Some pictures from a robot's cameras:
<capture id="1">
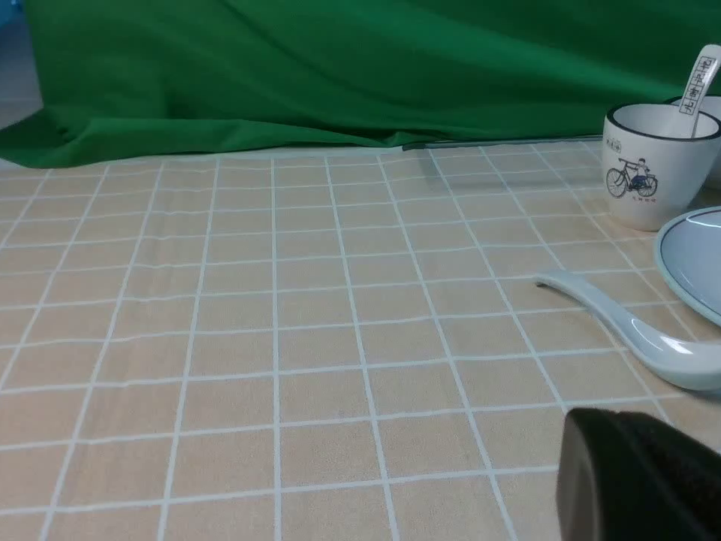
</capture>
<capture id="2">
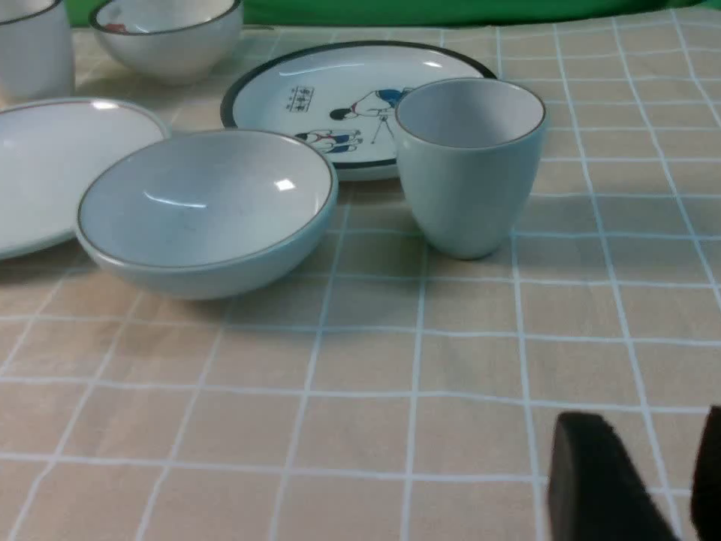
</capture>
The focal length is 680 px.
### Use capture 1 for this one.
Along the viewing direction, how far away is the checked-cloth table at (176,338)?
15.2 inches

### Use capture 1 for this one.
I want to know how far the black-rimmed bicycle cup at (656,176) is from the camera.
17.9 inches

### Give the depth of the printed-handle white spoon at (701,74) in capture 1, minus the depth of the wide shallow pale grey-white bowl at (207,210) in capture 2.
3.2 inches

